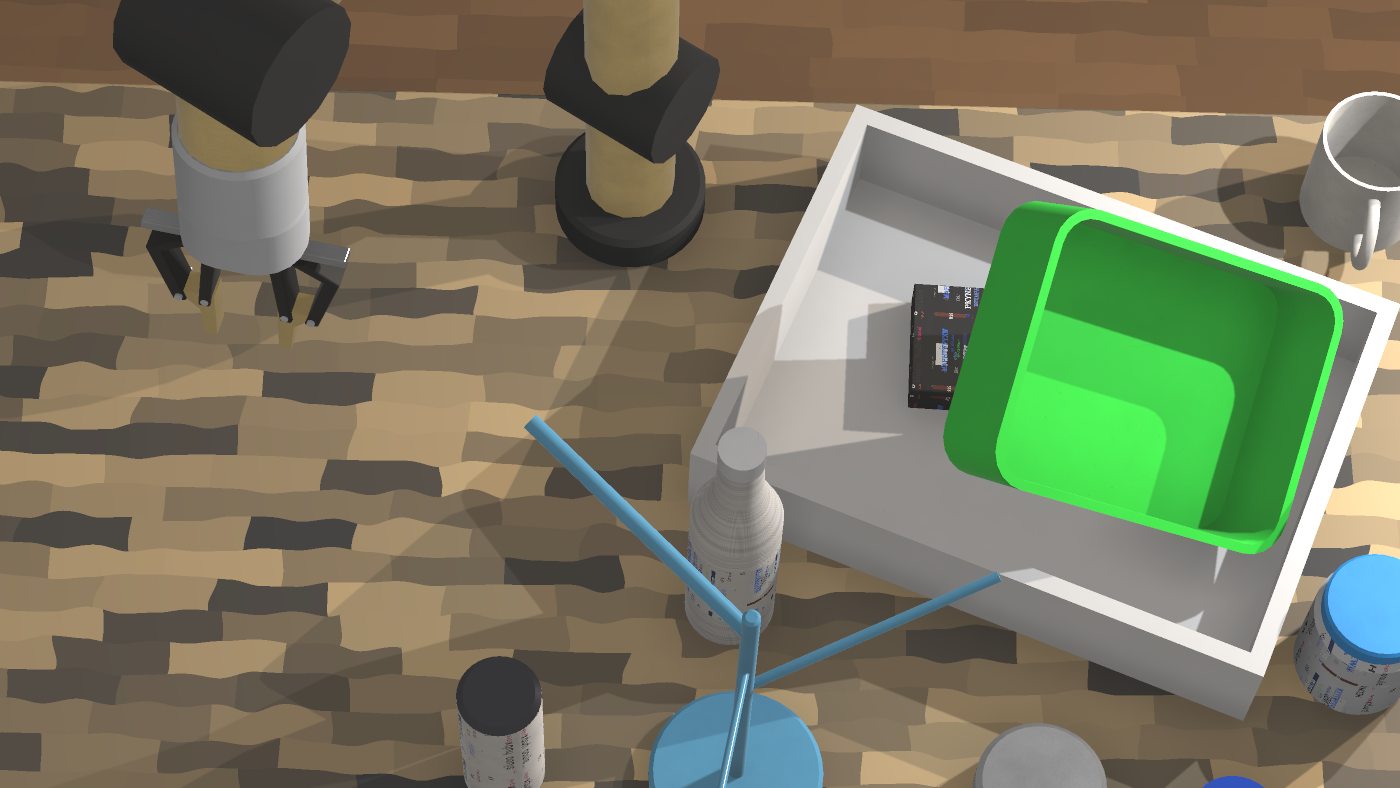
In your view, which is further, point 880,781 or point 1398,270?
point 1398,270

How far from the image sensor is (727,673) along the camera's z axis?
2146mm

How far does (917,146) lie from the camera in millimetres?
2260

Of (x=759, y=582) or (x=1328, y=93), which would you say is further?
(x=1328, y=93)

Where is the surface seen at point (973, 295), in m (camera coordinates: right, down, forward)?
(0.191, -0.069, 2.252)

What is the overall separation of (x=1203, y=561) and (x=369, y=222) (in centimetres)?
63.3

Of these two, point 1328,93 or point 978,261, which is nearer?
point 978,261

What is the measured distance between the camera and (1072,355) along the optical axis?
2.13m

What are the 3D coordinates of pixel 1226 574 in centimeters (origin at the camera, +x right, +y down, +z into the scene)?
(35.6, 12.2, 218.7)

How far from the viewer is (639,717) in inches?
83.86

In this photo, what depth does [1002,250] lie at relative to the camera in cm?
209.5

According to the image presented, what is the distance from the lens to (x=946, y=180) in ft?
7.49

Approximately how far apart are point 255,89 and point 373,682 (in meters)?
0.65

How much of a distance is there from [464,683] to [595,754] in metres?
0.16

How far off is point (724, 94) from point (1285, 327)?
4.197ft

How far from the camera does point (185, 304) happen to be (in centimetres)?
226.6

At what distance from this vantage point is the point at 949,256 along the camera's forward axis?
7.538 feet
